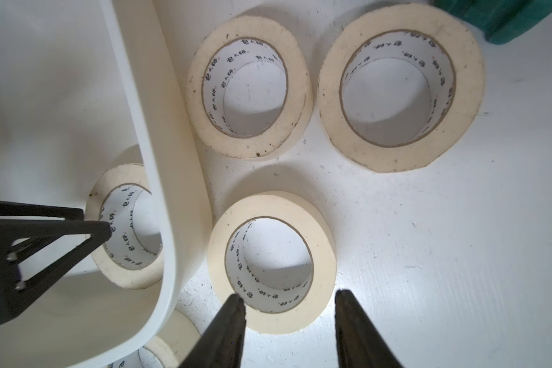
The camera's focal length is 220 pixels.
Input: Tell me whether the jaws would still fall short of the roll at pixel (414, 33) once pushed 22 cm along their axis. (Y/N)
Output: N
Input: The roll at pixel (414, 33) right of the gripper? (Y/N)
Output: Y
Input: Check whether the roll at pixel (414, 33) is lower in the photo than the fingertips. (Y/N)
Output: N
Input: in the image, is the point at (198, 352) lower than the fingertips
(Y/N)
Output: Y
